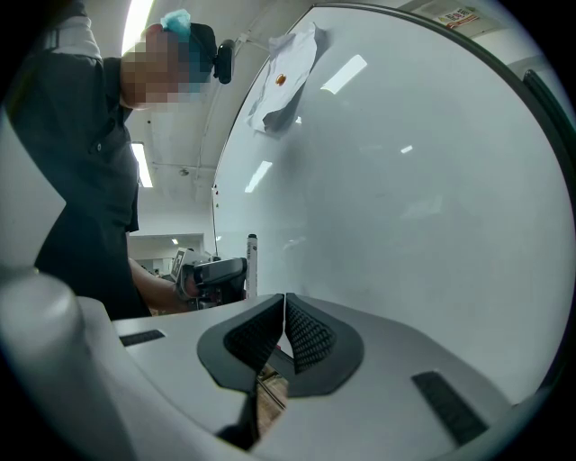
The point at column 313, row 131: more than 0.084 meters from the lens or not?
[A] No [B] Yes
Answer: [B] Yes
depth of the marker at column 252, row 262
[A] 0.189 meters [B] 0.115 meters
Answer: [A] 0.189 meters
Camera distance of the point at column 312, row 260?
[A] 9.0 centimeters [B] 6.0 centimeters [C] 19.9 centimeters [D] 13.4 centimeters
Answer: [C] 19.9 centimeters
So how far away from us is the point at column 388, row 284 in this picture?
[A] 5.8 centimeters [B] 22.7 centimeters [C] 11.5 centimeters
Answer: [C] 11.5 centimeters
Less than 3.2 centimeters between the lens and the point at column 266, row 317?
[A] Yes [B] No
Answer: [B] No
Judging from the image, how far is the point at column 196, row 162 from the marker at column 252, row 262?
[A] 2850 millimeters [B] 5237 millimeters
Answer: [A] 2850 millimeters
